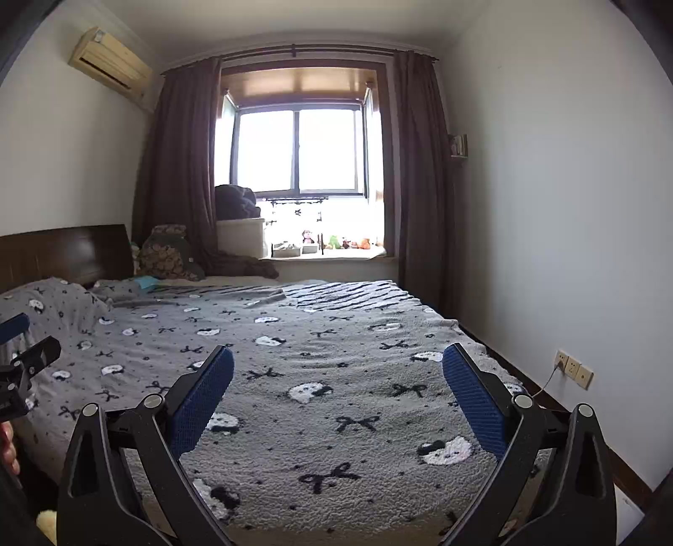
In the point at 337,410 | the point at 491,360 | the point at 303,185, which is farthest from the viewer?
the point at 303,185

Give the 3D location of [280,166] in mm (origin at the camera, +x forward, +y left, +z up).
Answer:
(2468, 564, 1137)

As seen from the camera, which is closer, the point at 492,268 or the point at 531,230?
the point at 531,230

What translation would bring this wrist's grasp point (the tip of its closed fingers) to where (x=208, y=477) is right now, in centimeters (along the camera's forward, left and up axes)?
(14.2, 19.6, -27.1)

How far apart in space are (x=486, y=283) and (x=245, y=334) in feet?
5.020

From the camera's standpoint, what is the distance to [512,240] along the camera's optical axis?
4.175 ft

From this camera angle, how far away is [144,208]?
65.72 inches

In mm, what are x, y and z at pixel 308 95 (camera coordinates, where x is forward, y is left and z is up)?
(2299, 287, 1952)

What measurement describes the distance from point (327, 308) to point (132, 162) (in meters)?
2.019

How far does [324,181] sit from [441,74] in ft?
5.341

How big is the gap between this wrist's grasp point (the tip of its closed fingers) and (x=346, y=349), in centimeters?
63.8

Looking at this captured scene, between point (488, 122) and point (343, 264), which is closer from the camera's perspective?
point (488, 122)

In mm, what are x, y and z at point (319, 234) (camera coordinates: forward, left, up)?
(2438, 148, 392)

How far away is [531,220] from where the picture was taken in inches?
43.38

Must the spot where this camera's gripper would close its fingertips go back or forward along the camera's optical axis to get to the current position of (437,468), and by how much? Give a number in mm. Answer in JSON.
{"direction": "forward", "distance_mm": 164}

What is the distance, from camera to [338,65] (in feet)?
5.552

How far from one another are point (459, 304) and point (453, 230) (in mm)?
594

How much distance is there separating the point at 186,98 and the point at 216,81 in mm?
292

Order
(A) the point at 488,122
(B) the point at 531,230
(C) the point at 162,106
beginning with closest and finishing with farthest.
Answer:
(B) the point at 531,230
(A) the point at 488,122
(C) the point at 162,106

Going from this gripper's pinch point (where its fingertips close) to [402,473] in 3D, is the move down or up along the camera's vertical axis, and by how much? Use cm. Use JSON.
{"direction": "down", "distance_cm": 25.9}

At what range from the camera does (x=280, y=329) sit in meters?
0.875

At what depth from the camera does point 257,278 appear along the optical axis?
1.762 meters

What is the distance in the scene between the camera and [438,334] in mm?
783

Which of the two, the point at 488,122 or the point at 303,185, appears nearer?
the point at 488,122

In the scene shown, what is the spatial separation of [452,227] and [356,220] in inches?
42.06

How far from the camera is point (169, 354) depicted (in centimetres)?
66.6

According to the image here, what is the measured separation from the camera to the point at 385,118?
5.922 ft
